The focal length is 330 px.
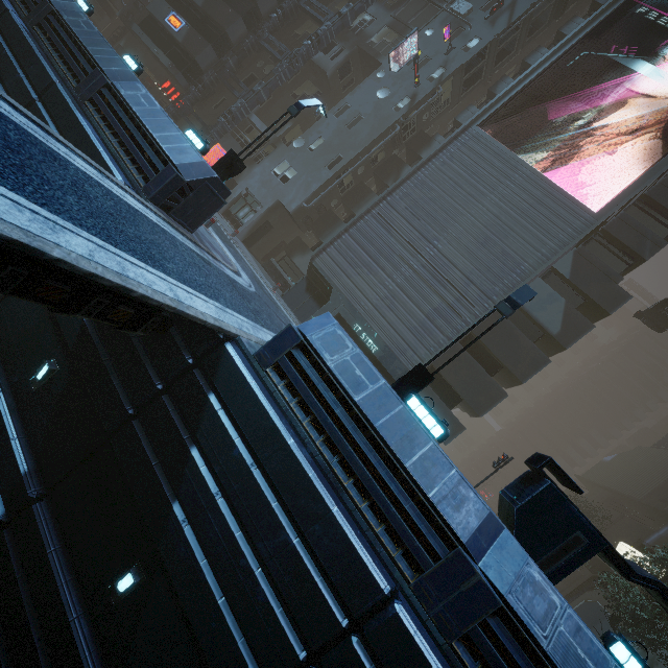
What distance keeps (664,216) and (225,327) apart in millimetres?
25060

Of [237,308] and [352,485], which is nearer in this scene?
[352,485]

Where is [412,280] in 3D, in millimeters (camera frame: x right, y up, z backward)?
(4324, 2950, -18328)

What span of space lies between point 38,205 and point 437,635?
9.07 m

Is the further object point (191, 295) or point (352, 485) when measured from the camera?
point (191, 295)

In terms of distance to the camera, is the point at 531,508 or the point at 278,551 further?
the point at 531,508

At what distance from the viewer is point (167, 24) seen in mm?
26375

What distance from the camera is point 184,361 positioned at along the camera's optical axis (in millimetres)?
7719

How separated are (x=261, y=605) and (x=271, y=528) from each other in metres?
1.30

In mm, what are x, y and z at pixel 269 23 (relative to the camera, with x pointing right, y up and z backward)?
(-4817, 23300, -25062)

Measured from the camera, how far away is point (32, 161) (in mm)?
5262

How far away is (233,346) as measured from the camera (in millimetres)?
7691

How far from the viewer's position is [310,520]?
625 centimetres

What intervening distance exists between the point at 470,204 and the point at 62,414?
19858 millimetres

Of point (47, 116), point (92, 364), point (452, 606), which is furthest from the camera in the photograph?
point (47, 116)

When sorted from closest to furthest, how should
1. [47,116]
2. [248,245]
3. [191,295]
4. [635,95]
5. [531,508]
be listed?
[191,295] → [531,508] → [47,116] → [248,245] → [635,95]

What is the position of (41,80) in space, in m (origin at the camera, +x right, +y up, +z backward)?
(-10.31, 8.91, -11.76)

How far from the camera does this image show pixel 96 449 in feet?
26.5

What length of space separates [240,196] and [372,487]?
78.6 ft

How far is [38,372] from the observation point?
8945 mm

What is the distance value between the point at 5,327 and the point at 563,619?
49.1ft

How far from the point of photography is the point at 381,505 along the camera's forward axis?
6.42 m

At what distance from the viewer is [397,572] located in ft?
20.0
